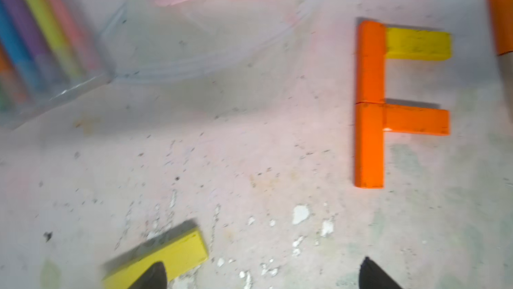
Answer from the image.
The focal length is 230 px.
what sideways move puts the gripper in line with the orange block seen at 405,118, in metres? Answer: Right: 0.165 m.
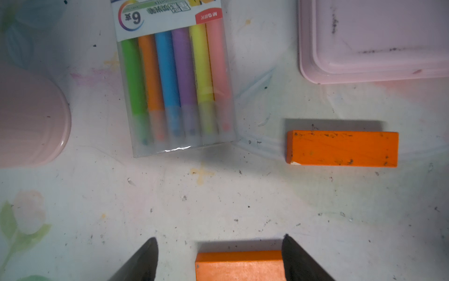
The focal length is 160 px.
what sideways move puts the gripper in line with the orange block seen at 314,147, in metres? Answer: Right: 0.083 m.
